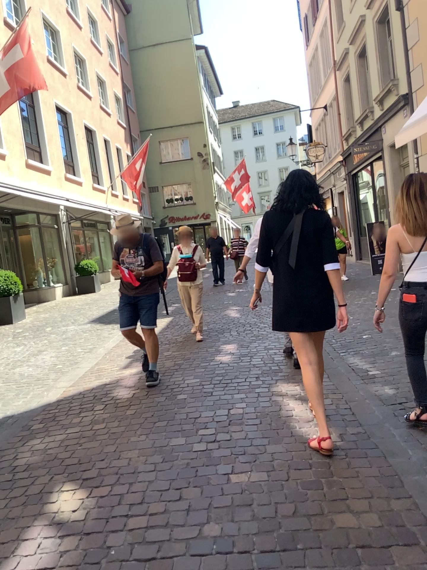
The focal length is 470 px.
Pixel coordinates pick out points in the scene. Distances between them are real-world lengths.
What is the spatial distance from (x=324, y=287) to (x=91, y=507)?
1.77 metres

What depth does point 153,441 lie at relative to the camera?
3.16 metres

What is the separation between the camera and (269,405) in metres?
3.59

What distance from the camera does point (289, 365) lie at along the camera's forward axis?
4.56 meters

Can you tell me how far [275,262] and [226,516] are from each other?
4.74 feet

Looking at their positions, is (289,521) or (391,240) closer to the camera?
(289,521)

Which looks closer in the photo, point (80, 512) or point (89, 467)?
point (80, 512)

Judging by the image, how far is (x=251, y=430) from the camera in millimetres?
3184

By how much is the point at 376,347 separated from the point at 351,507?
2929mm

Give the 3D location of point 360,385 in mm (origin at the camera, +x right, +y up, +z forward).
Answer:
(1189, -829, 3871)

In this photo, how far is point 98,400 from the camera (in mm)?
4172

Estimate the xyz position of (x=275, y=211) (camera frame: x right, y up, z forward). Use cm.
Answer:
(39, 45, 301)

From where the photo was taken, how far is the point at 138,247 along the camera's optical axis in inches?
174

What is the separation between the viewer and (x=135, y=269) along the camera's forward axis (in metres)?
4.33

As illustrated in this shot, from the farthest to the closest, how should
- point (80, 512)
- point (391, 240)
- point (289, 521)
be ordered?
point (391, 240) → point (80, 512) → point (289, 521)

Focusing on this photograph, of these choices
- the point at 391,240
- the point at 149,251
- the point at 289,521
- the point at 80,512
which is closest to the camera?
the point at 289,521

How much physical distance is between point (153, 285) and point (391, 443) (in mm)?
2557

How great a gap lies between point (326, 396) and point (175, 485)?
1.57m

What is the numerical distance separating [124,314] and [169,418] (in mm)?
1271

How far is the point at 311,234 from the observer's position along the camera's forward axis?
2857mm

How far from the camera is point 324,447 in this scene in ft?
8.93

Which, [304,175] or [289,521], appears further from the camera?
[304,175]

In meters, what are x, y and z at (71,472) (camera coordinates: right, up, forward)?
(-0.86, -1.13, 2.86)
